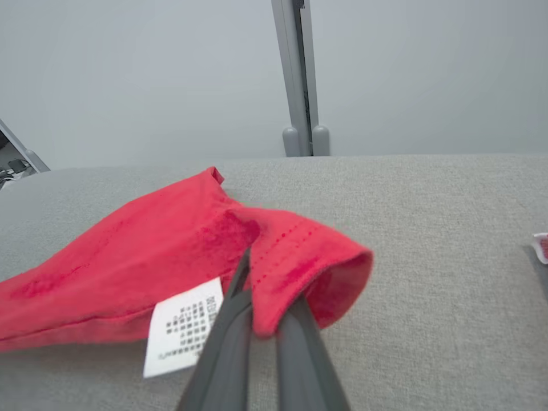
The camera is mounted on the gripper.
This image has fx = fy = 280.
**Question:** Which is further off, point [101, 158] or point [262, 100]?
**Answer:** point [101, 158]

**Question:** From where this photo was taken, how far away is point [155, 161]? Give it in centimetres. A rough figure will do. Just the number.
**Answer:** 87

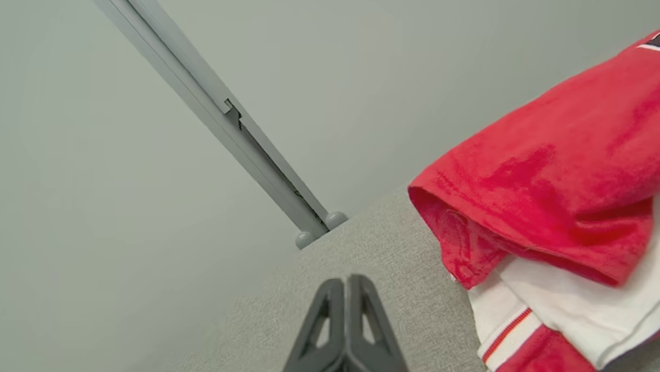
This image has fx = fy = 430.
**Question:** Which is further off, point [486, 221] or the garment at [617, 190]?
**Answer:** point [486, 221]

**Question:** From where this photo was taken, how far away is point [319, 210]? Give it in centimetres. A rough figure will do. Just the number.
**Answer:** 80

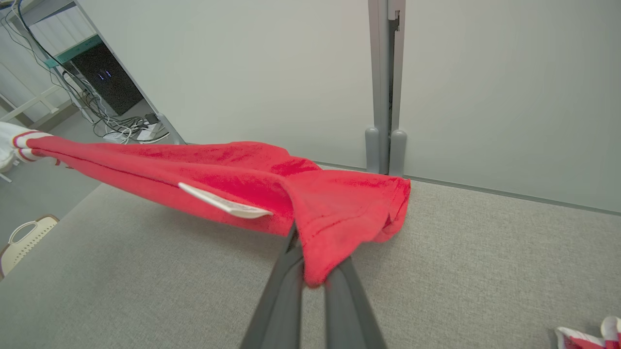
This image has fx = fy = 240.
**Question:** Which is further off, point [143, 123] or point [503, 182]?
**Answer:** point [143, 123]

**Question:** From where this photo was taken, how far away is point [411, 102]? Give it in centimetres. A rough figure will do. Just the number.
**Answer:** 55

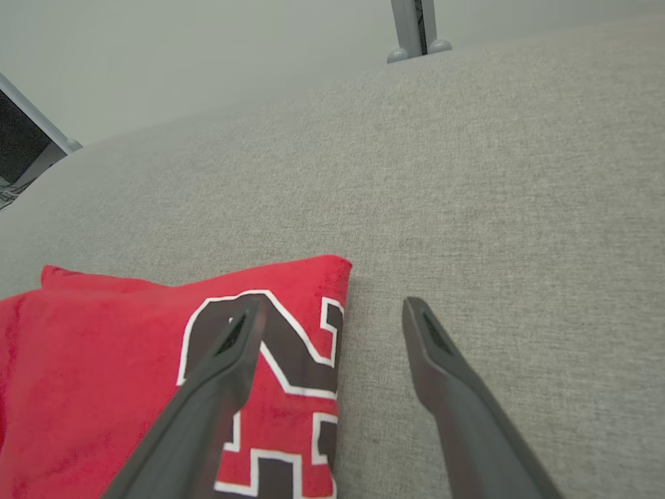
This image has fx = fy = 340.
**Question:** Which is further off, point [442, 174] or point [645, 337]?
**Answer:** point [442, 174]

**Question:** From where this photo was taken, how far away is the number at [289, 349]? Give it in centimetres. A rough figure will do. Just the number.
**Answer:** 13

